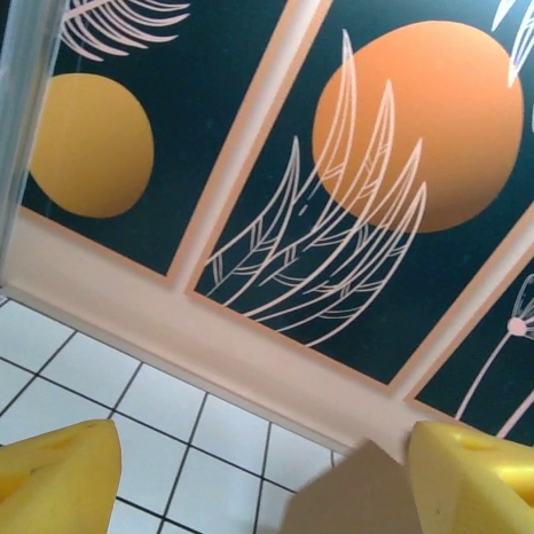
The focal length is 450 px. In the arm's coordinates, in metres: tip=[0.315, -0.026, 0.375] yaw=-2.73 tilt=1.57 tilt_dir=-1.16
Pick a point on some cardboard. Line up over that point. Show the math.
Cardboard: pixel (324, 524)
Going straight down, the gripper lands: below the image
Error right in the image ≈ 0.182 m
Error up in the image ≈ 0.189 m
Image right, in the arm's axes = (cos(yaw), sin(yaw)) = (cos(-2.73), sin(-2.73)) = (-0.916, -0.400)
Image up, in the arm's axes = (-sin(yaw), cos(yaw)) = (0.400, -0.916)
Move = error right * image right + error up * image up = 0.182 * (-0.916, -0.400) + 0.189 * (0.400, -0.916) = (-0.091, -0.246) m
Target = tip + move = (0.315, -0.026) + (-0.091, -0.246) = (0.224, -0.272) m
Distance to move = sqrt((-0.091)^2 + (-0.246)^2) = 0.262 m
Lined up to begin with (within 0.02 m)? 0.262 >= 0.02, so no
